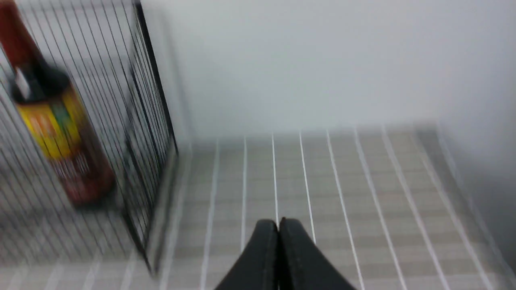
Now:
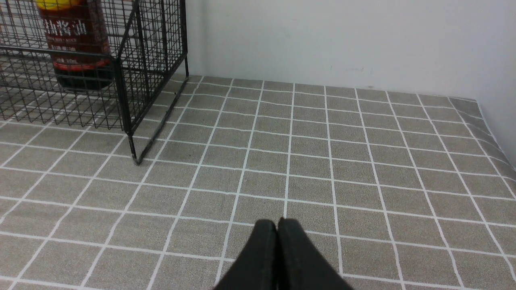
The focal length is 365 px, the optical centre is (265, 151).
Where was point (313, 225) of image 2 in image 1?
out of view
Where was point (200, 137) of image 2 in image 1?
[201, 229]
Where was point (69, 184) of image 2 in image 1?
out of view
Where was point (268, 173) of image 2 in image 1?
hidden
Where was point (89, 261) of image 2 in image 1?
out of view
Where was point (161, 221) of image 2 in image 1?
out of view
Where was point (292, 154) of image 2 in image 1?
hidden
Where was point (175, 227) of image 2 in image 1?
out of view
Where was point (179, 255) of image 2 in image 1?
out of view
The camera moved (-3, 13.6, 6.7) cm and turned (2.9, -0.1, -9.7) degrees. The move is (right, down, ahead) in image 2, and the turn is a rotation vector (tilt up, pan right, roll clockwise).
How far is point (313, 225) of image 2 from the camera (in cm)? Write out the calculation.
In image 1: out of view, so can't triangulate
Depth ≈ 33.8 cm
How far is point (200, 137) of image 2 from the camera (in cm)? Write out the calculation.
In image 1: (201, 229)
Lens distortion: small
Corrected for the turn = (201, 229) rotated by (-2.9, 0.1, 9.7) degrees = (187, 236)
Shift in y = 236 - 137 = 99 px
Pixels from centre = 236 - 151 = 85 px
Depth = (focal length · move down - pixels from centre · move ahead) / shift = (365 · 13.6 - 85 · 6.7) / 99 = (4964 - 569.5) / 99 = 4394.5 / 99 = 44.4 cm
